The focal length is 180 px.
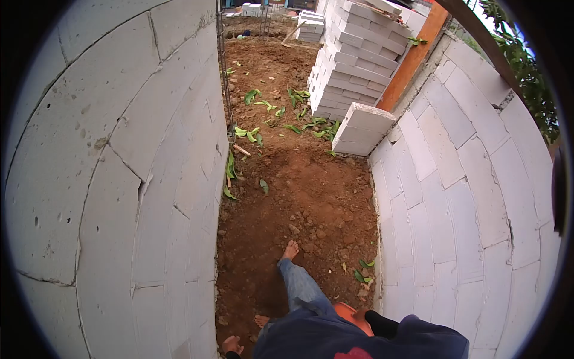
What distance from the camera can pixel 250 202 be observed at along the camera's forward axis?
55.55 inches

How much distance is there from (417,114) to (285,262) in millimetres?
1372

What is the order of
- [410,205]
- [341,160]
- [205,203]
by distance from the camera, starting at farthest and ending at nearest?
[341,160], [410,205], [205,203]

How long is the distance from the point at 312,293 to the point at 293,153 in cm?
124.6

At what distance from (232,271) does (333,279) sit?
0.770 meters

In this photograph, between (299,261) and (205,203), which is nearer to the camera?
(205,203)

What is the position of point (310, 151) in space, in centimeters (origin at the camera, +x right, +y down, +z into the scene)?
(23.3, -34.7, 164.7)

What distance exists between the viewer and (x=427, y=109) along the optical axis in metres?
0.858

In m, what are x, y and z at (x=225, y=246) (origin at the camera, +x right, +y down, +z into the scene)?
(-0.435, 0.408, 1.236)

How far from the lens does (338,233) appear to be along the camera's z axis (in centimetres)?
140.7

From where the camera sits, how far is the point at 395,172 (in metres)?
1.280

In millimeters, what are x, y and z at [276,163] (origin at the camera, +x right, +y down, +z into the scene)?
(-76, -231, 1583)

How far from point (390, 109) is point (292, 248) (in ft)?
4.493

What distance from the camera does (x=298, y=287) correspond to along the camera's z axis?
0.709 m

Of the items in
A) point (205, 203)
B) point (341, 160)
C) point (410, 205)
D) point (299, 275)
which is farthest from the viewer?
point (341, 160)

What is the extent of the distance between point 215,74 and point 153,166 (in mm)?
699

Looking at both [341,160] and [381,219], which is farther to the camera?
[341,160]

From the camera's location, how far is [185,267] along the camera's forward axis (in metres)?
0.656

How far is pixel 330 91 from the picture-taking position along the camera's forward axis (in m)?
1.463

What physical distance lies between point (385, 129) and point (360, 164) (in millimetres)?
471

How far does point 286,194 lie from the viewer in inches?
59.87

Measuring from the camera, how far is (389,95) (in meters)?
1.250

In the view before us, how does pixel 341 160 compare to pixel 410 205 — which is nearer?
pixel 410 205
